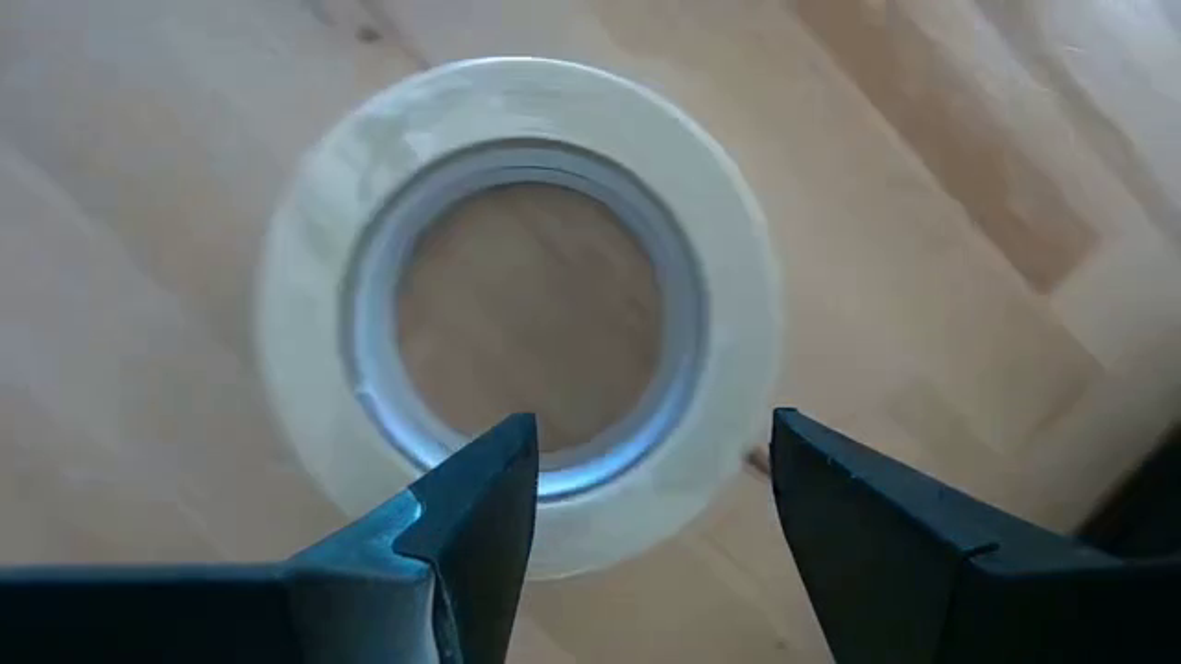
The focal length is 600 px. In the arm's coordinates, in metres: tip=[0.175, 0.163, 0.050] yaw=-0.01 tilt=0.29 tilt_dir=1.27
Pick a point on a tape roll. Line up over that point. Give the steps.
Tape roll: at (513, 332)
Going straight down, the gripper lands at: (621, 380)
Offset right in the picture ≈ -0.030 m
Offset up in the picture ≈ 0.014 m
Picture right, in the arm's axes = (cos(yaw), sin(yaw)) = (cos(-0.01), sin(-0.01)) = (1.000, -0.010)
Picture up, in the arm's axes = (-sin(yaw), cos(yaw)) = (0.010, 1.000)
Move = offset right · picture right + offset up · picture up = -0.030 · (1.000, -0.010) + 0.014 · (0.010, 1.000) = (-0.030, 0.014) m
Target = tip + move = (0.175, 0.163) + (-0.030, 0.014) = (0.145, 0.177) m
Length of the move = √((-0.030)² + 0.014²) = 0.033 m
Lined up already (within 0.02 m)? 0.033 ≥ 0.02, so no
